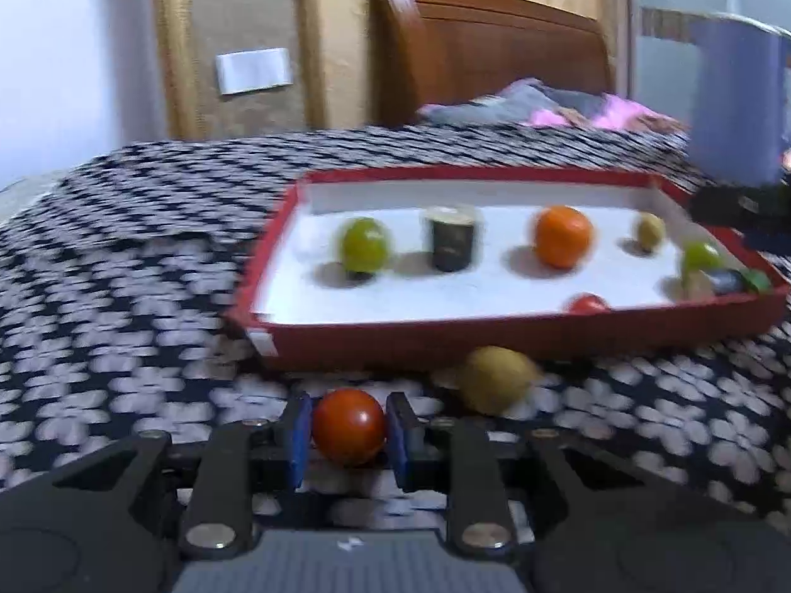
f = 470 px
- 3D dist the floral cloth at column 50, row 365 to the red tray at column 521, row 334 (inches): 10
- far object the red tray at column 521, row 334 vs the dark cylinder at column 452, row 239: dark cylinder
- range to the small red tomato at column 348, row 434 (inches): 5
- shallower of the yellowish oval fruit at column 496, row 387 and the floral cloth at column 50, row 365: yellowish oval fruit
